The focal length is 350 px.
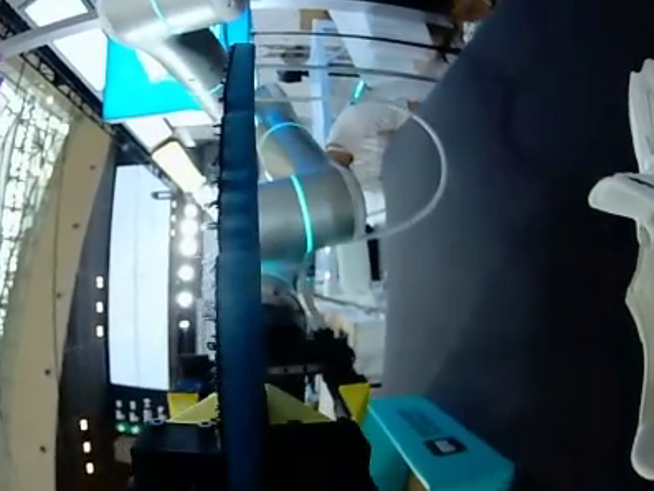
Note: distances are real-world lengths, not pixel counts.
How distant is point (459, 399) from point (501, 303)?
0.663ft

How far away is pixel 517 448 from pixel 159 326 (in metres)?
6.343

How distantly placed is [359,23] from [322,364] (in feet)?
6.848

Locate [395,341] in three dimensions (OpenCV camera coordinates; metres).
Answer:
(0.195, 0.258, 0.927)

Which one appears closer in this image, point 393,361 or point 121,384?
point 393,361

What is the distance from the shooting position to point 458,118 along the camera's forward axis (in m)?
0.589

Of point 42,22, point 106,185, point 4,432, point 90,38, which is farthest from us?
point 106,185

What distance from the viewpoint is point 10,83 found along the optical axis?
9.355ft

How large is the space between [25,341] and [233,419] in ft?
19.550

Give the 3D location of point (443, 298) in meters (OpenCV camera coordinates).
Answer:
(0.237, 0.102, 0.671)

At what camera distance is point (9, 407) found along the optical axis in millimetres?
3193

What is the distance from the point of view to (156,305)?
18.703ft

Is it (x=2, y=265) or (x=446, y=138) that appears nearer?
(x=446, y=138)

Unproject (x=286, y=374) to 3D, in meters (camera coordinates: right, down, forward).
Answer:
(-0.029, 0.101, 0.259)

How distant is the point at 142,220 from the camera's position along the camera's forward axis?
5.835 meters

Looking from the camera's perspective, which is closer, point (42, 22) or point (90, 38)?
point (42, 22)

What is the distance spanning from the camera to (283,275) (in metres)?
0.396

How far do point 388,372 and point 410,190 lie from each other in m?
0.502

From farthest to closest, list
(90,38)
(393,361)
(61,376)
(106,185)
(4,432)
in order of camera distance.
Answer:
(106,185), (61,376), (4,432), (90,38), (393,361)

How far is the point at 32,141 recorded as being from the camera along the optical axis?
3.726 m

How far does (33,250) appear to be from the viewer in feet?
13.048

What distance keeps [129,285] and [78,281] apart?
996 millimetres

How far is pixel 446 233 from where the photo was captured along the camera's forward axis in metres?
0.667
